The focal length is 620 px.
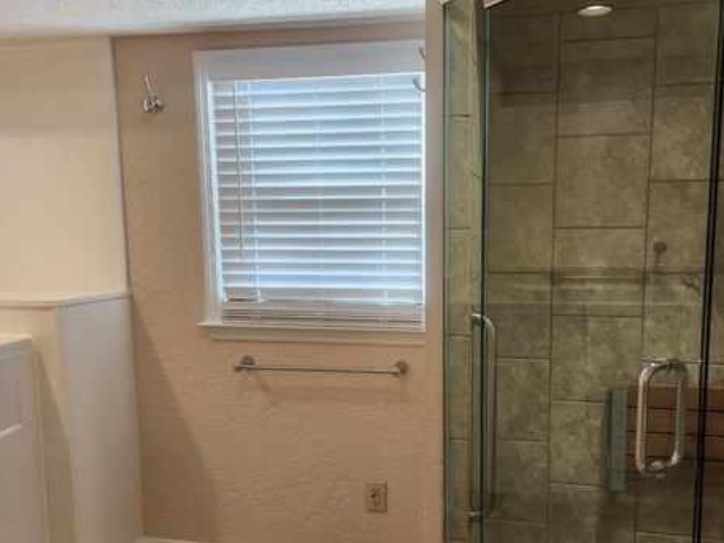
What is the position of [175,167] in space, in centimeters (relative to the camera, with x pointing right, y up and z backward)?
(-69, 38, -242)

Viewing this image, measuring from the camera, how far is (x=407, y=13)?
2157mm

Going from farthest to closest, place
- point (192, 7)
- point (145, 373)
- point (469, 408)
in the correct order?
point (145, 373) > point (192, 7) > point (469, 408)

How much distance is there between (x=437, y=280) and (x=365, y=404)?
27.9 inches

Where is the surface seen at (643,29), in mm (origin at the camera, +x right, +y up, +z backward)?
(811, 694, -1770)

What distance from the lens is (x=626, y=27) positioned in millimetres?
1780

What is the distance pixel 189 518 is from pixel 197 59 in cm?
176

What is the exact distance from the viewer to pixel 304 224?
7.66 ft

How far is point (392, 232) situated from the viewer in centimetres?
224

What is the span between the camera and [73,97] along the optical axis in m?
2.50

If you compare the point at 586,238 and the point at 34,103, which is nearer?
the point at 586,238

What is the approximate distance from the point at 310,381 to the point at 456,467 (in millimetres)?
728

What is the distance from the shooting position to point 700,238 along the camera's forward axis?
72.0 inches

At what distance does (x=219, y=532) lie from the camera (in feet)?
8.02

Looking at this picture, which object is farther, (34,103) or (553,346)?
(34,103)

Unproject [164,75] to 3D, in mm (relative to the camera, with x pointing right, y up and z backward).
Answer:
(-723, 718, -2412)

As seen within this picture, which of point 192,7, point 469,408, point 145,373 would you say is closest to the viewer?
point 469,408

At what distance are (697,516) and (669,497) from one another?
0.15 metres

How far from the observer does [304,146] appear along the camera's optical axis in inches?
91.1

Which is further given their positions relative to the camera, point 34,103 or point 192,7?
point 34,103

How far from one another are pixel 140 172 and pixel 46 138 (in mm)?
401

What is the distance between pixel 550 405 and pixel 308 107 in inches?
52.9

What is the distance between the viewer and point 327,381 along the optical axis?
7.57 feet
